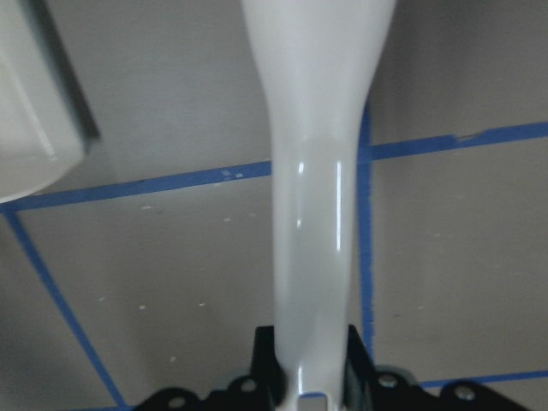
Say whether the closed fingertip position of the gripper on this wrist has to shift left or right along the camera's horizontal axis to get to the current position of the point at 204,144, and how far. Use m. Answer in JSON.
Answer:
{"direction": "left", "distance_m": 0.055}

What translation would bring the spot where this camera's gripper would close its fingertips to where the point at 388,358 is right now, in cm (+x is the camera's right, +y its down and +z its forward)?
(8.5, 7.3, 18.2)

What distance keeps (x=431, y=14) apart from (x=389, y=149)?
7.5 centimetres

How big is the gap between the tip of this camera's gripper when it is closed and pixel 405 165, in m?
0.139

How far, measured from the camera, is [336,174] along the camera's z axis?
0.365ft

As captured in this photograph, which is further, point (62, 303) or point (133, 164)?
point (62, 303)

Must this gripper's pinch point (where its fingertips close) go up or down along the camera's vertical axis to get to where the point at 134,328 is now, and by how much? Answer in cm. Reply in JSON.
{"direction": "down", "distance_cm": 4.3}

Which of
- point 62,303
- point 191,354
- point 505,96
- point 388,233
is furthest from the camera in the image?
point 191,354

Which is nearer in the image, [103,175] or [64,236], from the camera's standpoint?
[103,175]

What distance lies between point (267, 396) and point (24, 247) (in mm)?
254

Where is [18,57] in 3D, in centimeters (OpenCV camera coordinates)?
(-14.0, -8.2, 21.6)

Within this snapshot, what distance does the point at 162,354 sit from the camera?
1.132ft

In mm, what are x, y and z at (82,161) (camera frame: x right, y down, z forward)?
(-121, -29, 250)

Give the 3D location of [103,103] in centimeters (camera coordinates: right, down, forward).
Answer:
(-10.0, -6.0, 23.1)

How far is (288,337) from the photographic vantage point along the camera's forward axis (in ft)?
0.412

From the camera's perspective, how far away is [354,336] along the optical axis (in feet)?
0.473

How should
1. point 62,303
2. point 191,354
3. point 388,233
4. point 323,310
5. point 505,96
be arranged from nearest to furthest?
point 323,310, point 505,96, point 388,233, point 62,303, point 191,354

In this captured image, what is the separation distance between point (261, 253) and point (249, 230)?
22 millimetres

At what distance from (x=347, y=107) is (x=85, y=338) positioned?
0.324 meters

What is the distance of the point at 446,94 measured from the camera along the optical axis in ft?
0.735

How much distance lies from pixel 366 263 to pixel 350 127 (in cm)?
19.4

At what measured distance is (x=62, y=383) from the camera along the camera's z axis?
37.0 cm

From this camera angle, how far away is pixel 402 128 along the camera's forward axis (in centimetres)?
23.5

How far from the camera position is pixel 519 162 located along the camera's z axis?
0.245 metres

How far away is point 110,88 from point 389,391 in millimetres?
208

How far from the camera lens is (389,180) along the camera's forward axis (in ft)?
0.830

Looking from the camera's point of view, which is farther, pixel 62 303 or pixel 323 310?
pixel 62 303
